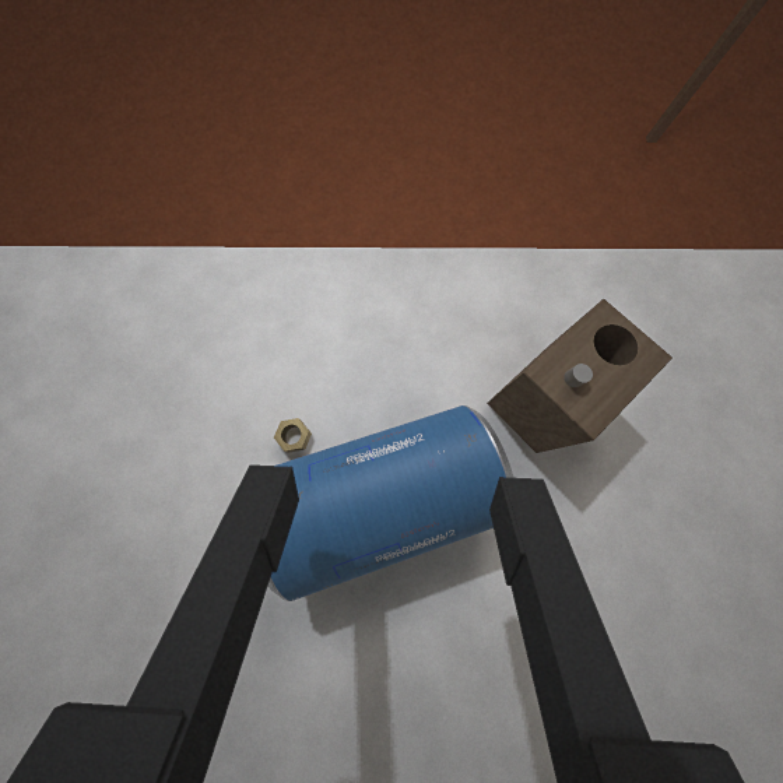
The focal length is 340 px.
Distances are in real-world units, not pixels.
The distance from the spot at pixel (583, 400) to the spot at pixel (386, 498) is 11 centimeters.
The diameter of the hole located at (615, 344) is 2 centimeters.
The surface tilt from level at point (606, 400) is 0°.
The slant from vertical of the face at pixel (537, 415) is 0°.
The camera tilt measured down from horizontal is 74°.
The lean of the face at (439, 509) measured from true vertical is 67°.
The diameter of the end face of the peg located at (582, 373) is 1 centimeter.
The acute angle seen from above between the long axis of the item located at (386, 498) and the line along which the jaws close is 21°.
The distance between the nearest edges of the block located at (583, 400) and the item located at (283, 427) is 12 centimeters.
